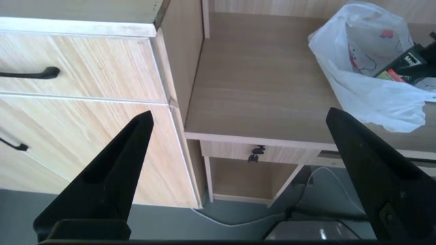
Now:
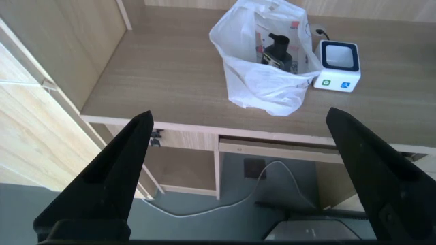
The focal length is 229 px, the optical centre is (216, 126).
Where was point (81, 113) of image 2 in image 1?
[185, 130]
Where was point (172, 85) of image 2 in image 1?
[271, 98]
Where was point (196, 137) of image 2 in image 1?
[295, 153]
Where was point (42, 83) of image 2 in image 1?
[169, 102]
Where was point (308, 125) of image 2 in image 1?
[426, 142]
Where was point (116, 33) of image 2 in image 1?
[199, 42]
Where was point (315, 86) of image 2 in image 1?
hidden
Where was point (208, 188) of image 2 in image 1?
[263, 196]
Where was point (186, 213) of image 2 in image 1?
[237, 222]
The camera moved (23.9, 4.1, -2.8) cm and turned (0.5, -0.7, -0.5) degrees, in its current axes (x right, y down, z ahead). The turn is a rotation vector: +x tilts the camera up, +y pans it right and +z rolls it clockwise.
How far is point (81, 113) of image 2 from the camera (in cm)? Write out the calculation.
Match in image 1: (185, 130)
Lens distortion: small
Without the rotation = (185, 130) rotated by (-0.5, 0.7, 0.5) degrees = (188, 132)
Disparity in x = 188 − 81 = 107 px
Pixels from centre = 188 − 216 = -28 px
Depth = (focal length × move right − pixels from centre × move ahead) / disparity = (229 × 23.9 − (-28) × (-2.8)) / 107 = (5473.1 − 78.4) / 107 = 5394.7 / 107 = 50.4 cm
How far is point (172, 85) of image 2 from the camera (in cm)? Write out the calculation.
Match in image 1: (271, 98)
Lens distortion: small
Without the rotation = (271, 98) rotated by (-0.5, 0.7, 0.5) degrees = (274, 100)
Disparity in x = 274 − 172 = 102 px
Pixels from centre = 274 − 216 = 58 px
Depth = (focal length × move right − pixels from centre × move ahead) / disparity = (229 × 23.9 − 58 × (-2.8)) / 102 = (5473.1 − (-162.4)) / 102 = 5635.5 / 102 = 55.2 cm
